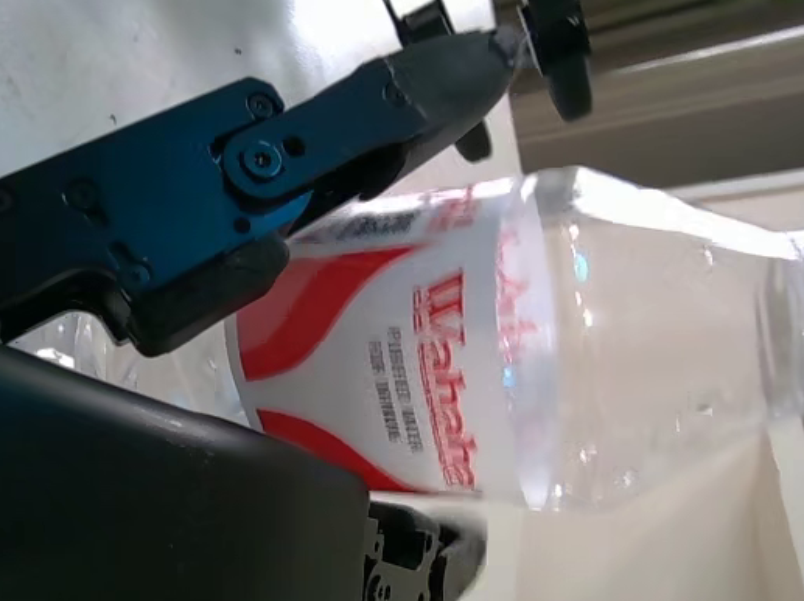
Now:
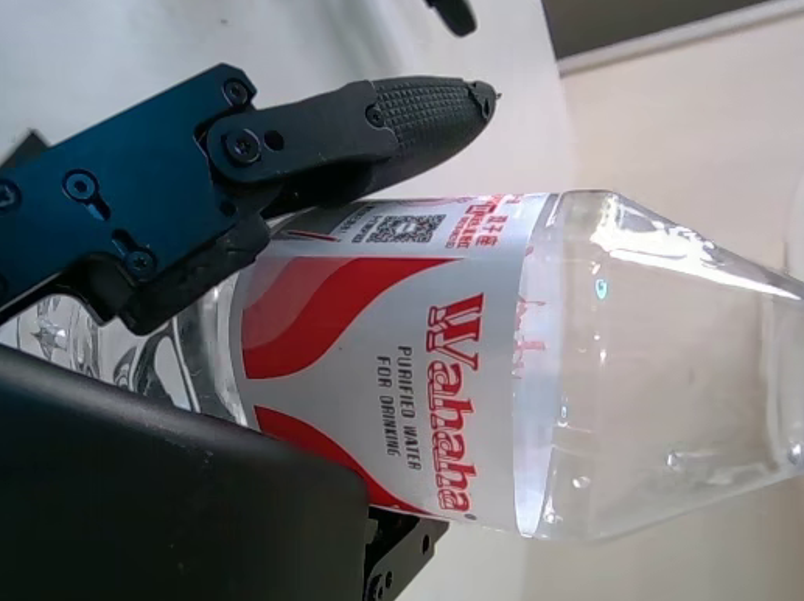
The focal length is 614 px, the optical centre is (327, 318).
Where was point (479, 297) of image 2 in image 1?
moved
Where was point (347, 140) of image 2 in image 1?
moved
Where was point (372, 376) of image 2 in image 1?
moved
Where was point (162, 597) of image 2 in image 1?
on the gripper
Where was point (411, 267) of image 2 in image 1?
moved
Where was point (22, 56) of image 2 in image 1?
out of view
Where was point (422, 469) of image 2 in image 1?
moved
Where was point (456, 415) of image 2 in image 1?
moved
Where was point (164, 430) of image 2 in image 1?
on the gripper
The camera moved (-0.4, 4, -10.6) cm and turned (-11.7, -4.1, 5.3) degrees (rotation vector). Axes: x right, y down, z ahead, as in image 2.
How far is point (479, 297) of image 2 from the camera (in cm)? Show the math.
In image 1: it moved, so can't triangulate
Estimated depth ≈ 8.5 cm
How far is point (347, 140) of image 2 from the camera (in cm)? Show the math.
In image 1: it moved, so can't triangulate
Estimated depth ≈ 9.4 cm
